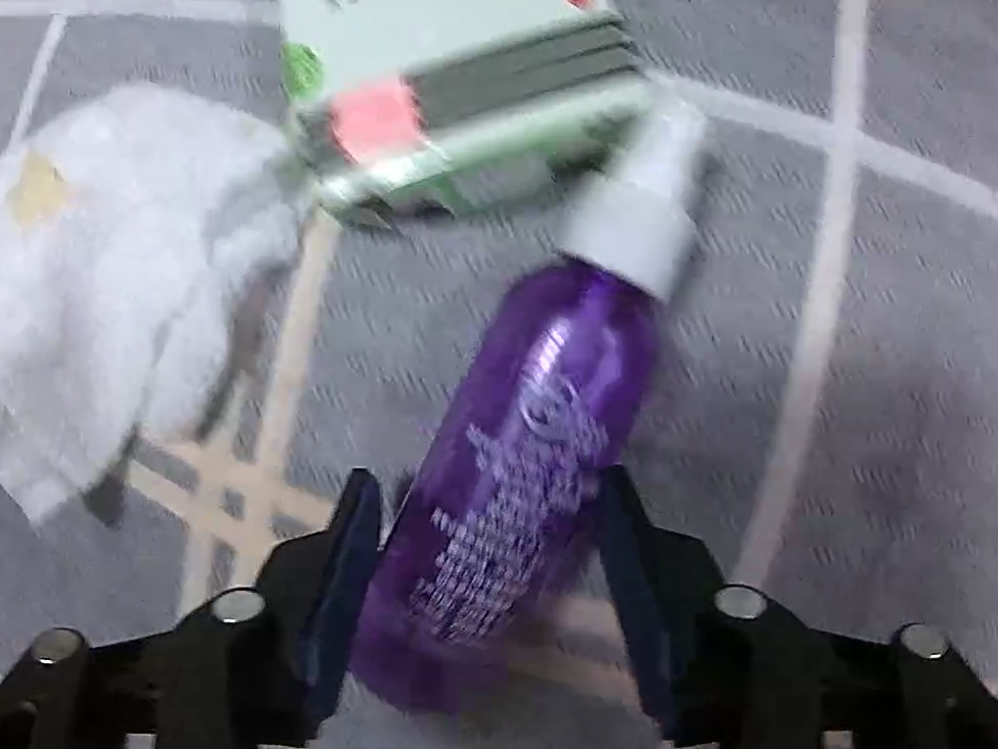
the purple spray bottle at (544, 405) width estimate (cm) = 3.1
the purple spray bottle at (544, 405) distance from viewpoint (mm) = 105
